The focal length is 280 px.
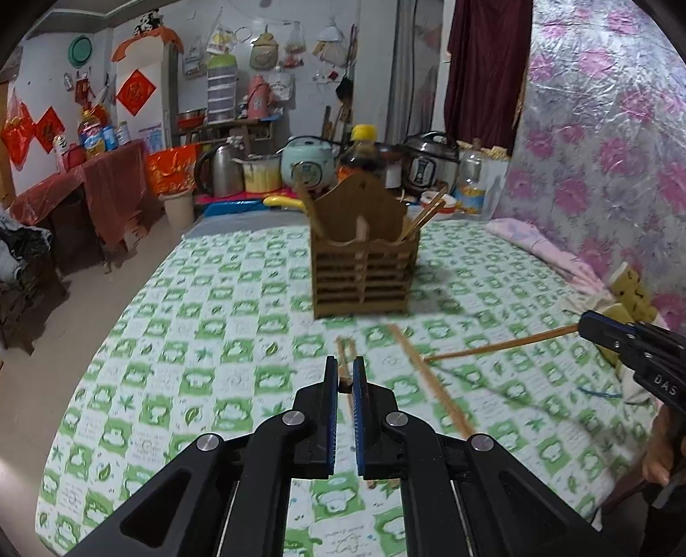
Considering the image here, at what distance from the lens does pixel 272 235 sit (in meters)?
0.663

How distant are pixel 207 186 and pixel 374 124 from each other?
171.1 centimetres

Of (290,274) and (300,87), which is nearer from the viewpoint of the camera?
(290,274)

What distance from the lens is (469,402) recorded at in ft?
0.882

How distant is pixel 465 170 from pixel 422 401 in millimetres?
861

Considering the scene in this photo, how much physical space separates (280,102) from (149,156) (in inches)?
45.91

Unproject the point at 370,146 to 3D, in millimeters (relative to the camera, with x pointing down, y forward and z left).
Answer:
(-201, 383, -42)

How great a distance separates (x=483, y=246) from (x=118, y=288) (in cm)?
180.6

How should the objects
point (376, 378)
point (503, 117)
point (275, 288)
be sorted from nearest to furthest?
point (376, 378) → point (275, 288) → point (503, 117)

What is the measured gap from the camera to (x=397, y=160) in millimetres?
1007

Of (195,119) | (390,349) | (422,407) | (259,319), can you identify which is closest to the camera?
(422,407)

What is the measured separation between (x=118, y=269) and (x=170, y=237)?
47.9 centimetres

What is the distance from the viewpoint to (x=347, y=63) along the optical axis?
1888mm

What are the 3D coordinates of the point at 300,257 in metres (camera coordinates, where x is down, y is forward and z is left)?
(-0.044, 0.560, 0.087)

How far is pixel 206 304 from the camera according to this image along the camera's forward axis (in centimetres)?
40.8

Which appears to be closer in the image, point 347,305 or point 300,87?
point 347,305

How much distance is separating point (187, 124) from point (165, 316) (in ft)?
6.541

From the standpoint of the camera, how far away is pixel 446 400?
0.888ft

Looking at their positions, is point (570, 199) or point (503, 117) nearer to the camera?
point (570, 199)

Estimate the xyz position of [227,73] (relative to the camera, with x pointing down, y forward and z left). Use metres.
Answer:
(-1.600, 1.552, 0.888)

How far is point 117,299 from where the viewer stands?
1150 millimetres

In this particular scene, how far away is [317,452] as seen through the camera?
66mm

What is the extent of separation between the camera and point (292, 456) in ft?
0.210
